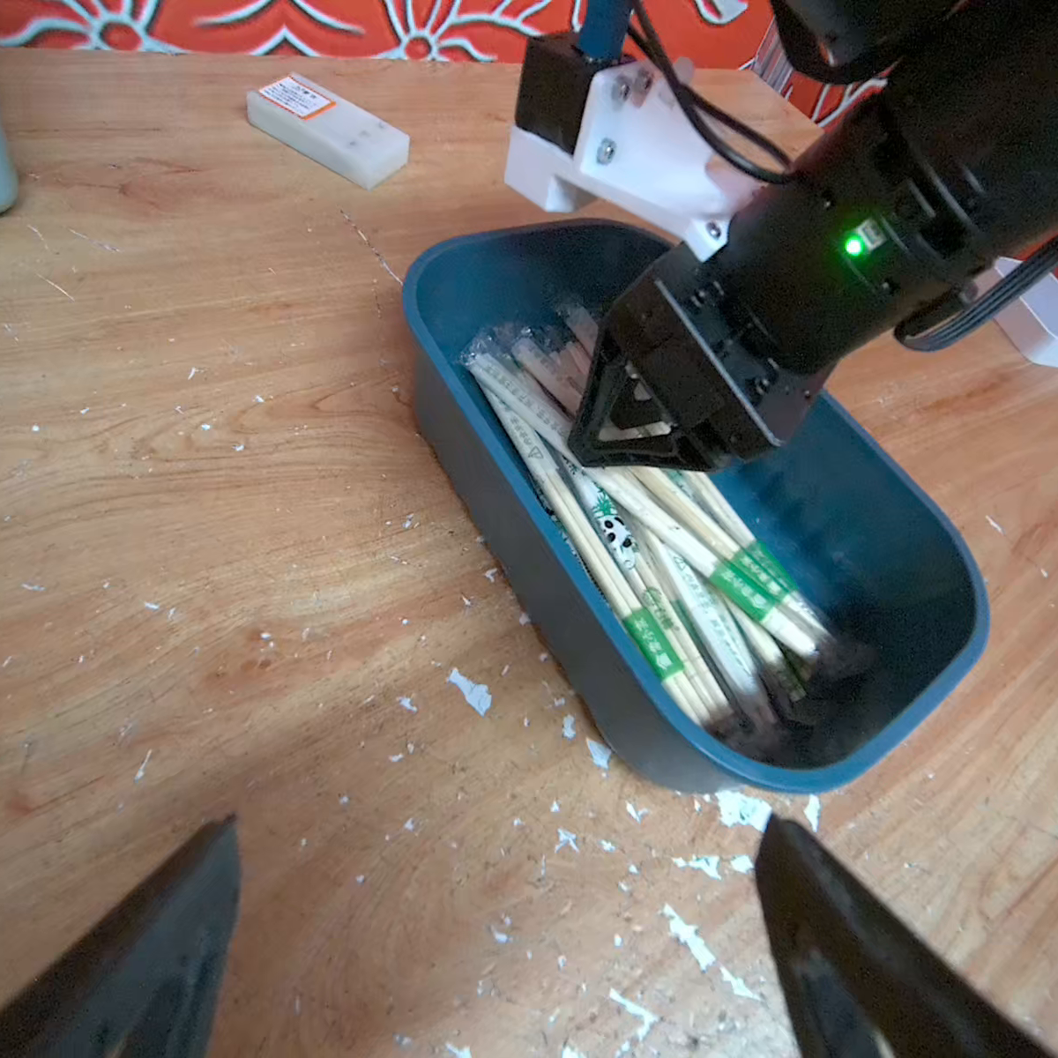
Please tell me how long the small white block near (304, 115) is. 0.103 m
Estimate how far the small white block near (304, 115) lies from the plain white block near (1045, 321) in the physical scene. 0.595 m
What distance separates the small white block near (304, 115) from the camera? 0.384 m
